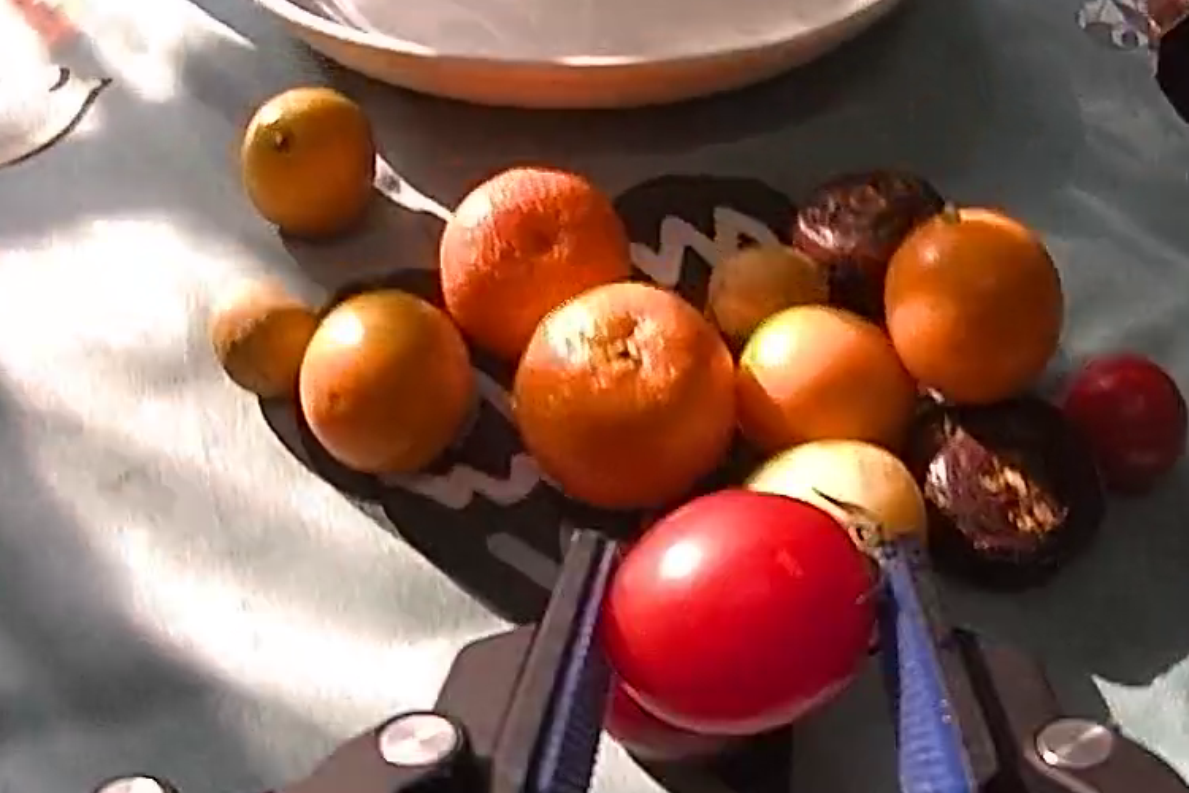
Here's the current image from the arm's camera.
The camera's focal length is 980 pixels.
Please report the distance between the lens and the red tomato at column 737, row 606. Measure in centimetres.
10.2
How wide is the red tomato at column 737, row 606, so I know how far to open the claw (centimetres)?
3.1
